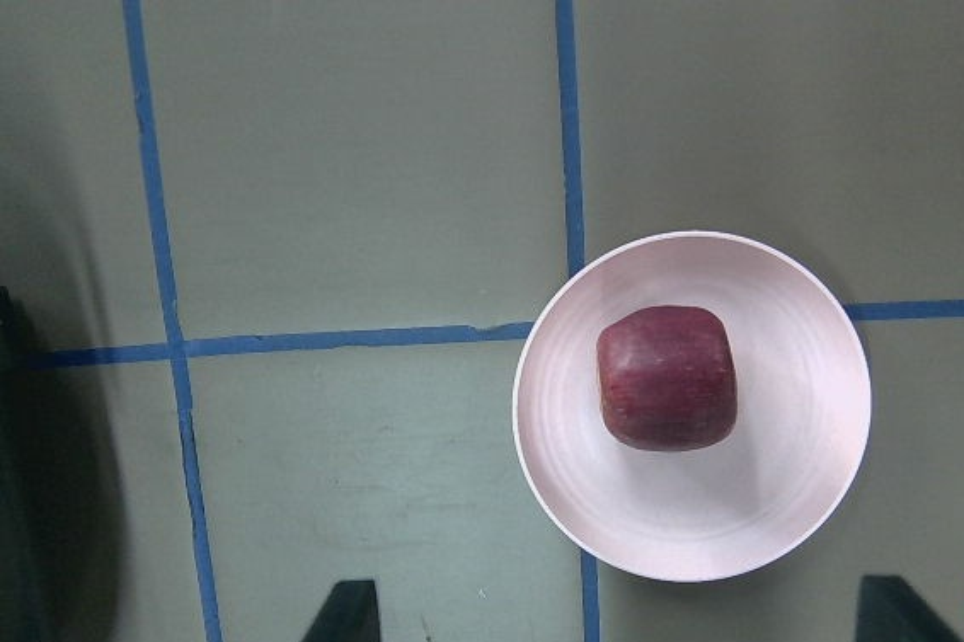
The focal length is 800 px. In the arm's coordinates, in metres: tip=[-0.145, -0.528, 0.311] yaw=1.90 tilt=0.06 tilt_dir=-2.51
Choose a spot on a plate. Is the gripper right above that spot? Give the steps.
Plate: at (786, 494)
Where the gripper would land: (601, 409)
Offset right in the picture ≈ 0.106 m
Offset up in the picture ≈ -0.060 m
Picture right, in the arm's axes = (cos(yaw), sin(yaw)) = (cos(1.90), sin(1.90)) = (-0.323, 0.946)
Picture up, in the arm's axes = (-sin(yaw), cos(yaw)) = (-0.946, -0.323)
Move = offset right × picture right + offset up × picture up = 0.106 × (-0.323, 0.946) + (-0.060) × (-0.946, -0.323) = (0.023, 0.120) m
Goal = tip + move = (-0.145, -0.528) + (0.023, 0.120) = (-0.122, -0.408) m
Length of the move = √(0.023² + 0.120²) = 0.122 m
Lined up (within 0.02 m)? 0.122 ≥ 0.02, so no
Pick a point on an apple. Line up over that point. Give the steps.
Apple: at (666, 377)
Where the gripper would land: (601, 409)
Offset right in the picture ≈ 0.030 m
Offset up in the picture ≈ 0.018 m
Picture right, in the arm's axes = (cos(yaw), sin(yaw)) = (cos(1.90), sin(1.90)) = (-0.323, 0.946)
Picture up, in the arm's axes = (-sin(yaw), cos(yaw)) = (-0.946, -0.323)
Move = offset right × picture right + offset up × picture up = 0.030 × (-0.323, 0.946) + 0.018 × (-0.946, -0.323) = (-0.027, 0.023) m
Goal = tip + move = (-0.145, -0.528) + (-0.027, 0.023) = (-0.172, -0.505) m
Length of the move = √((-0.027)² + 0.023²) = 0.035 m
Lined up before the move (within 0.02 m)? 0.035 ≥ 0.02, so no
